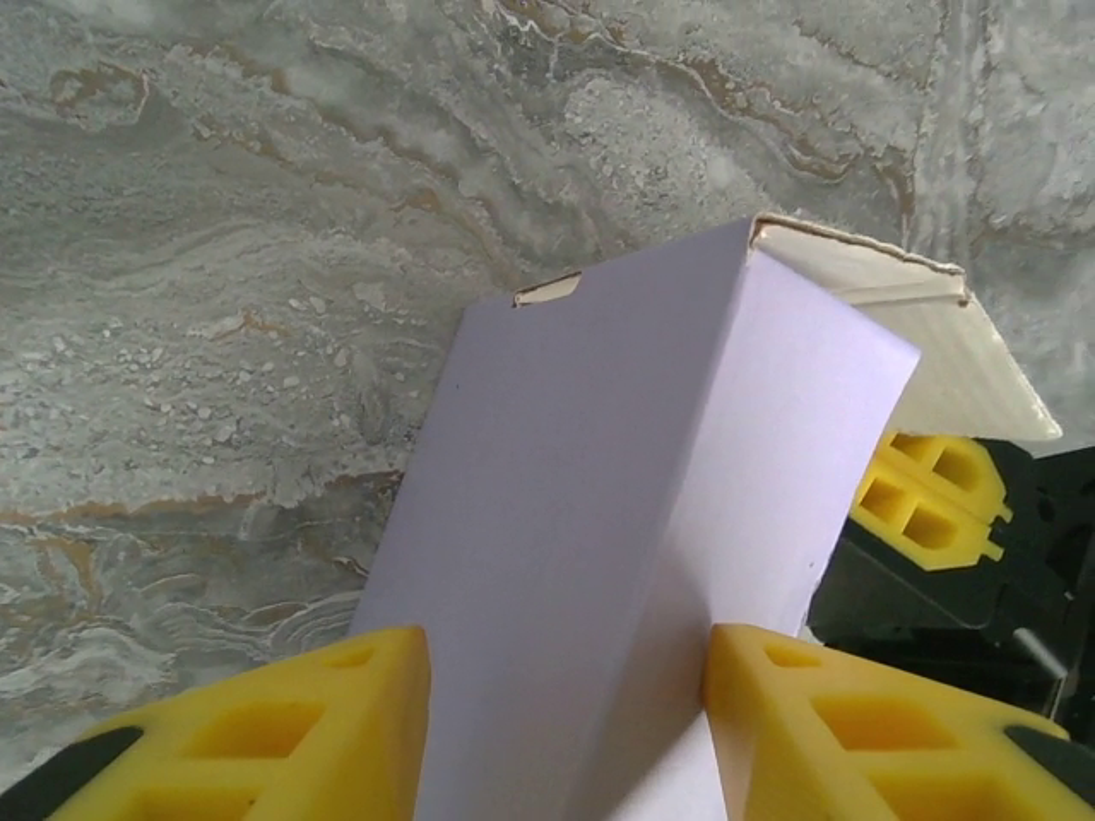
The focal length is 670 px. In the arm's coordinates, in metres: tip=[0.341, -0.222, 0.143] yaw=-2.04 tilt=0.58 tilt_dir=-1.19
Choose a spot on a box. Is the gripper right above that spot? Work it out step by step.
Box: pixel (633, 462)
Spot straight below the gripper: (565, 664)
Error right in the image ≈ 0.010 m
Error up in the image ≈ 0.027 m
Image right, in the arm's axes = (cos(yaw), sin(yaw)) = (cos(-2.04), sin(-2.04)) = (-0.452, -0.892)
Image up, in the arm's axes = (-sin(yaw), cos(yaw)) = (0.892, -0.452)
Move = error right × image right + error up × image up = 0.010 × (-0.452, -0.892) + 0.027 × (0.892, -0.452) = (0.020, -0.021) m
Target = tip + move = (0.341, -0.222) + (0.020, -0.021) = (0.361, -0.243) m
Length of the move = √(0.020² + (-0.021)²) = 0.029 m
Lined up (within 0.02 m)? 0.029 ≥ 0.02, so no
